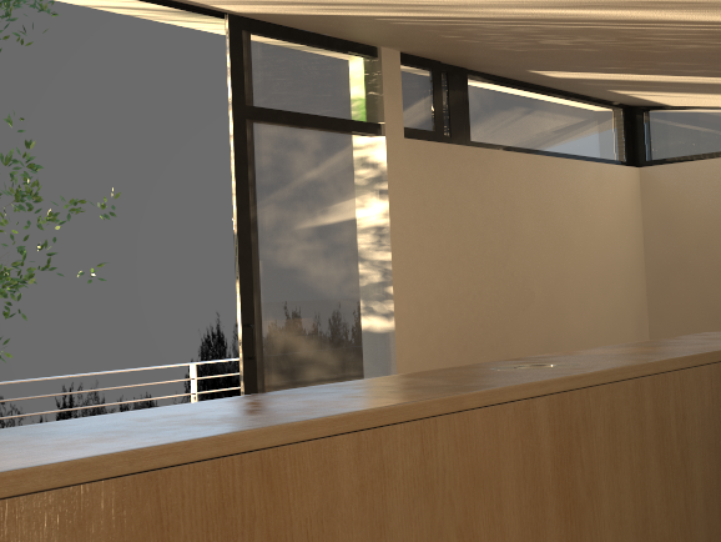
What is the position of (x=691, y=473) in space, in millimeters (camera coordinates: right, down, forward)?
(541, 331, 1784)

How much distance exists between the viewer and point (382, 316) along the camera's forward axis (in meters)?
6.01

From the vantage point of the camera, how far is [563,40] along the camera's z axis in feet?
17.3

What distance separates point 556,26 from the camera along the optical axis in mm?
4857

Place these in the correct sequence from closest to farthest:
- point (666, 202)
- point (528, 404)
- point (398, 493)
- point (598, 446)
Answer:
point (398, 493)
point (528, 404)
point (598, 446)
point (666, 202)

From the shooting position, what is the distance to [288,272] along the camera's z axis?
5493mm

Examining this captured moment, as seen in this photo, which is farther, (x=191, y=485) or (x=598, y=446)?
(x=598, y=446)

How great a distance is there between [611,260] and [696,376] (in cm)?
619

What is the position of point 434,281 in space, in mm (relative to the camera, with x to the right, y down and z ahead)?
(427, 60, 6313)

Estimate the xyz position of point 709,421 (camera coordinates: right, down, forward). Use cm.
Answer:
(59, 25, 184)

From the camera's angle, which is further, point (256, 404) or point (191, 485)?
point (256, 404)

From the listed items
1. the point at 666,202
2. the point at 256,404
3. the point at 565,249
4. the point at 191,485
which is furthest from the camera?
the point at 666,202

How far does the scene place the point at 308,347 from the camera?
5571mm

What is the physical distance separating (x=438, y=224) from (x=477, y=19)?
1752 millimetres

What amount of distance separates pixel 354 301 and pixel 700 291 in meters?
3.29

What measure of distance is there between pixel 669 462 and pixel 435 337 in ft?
15.0

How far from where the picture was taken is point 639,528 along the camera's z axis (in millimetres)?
1641

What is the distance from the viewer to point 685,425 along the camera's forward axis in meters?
1.78

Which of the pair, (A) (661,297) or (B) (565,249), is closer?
(B) (565,249)

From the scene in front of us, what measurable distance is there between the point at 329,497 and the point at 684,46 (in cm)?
448

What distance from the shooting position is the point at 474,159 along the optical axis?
667cm

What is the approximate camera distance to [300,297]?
5.54 meters

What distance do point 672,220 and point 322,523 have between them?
24.2ft
